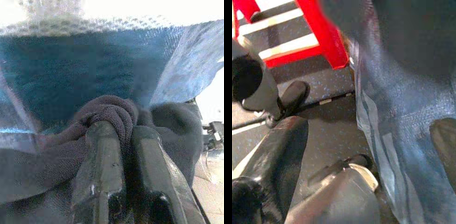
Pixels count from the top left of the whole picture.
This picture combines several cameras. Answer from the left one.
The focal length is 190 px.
<question>please estimate depth for the dark garment at (108, 117)
Answer in millimetres. No need to be exact.</question>
<answer>90 mm</answer>
<question>what depth is the point at (51, 92) at
Answer in millimetres. No need to be exact.</question>
<answer>279 mm</answer>
<question>Quick one: depth of the point at (155, 134), in millimetres? No need to be exact.</question>
<answer>81 mm</answer>
<question>I'd like to know which is nearer the camera: the point at (110, 58) or the point at (114, 157).</question>
<answer>the point at (114, 157)</answer>
<question>Measure the dark garment at (108, 117) to the point at (155, 134), straight line. Answer in millimetres. No need to be exact.</question>
<answer>23 mm</answer>
